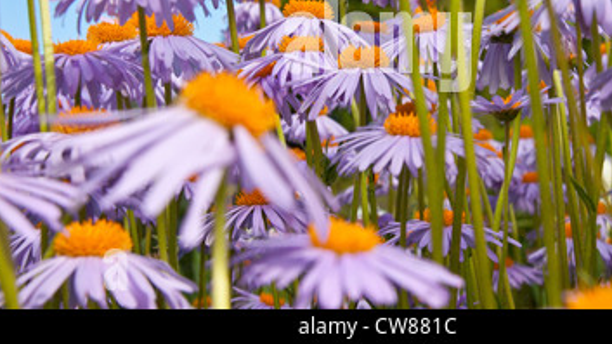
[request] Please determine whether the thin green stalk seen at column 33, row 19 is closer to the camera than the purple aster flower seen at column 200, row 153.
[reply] no
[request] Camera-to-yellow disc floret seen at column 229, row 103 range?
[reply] 0.207 meters
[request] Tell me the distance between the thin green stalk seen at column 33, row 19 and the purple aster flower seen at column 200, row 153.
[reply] 0.112 meters
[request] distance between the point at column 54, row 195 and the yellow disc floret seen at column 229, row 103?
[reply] 0.045 meters
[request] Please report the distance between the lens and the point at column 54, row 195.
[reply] 0.228 meters
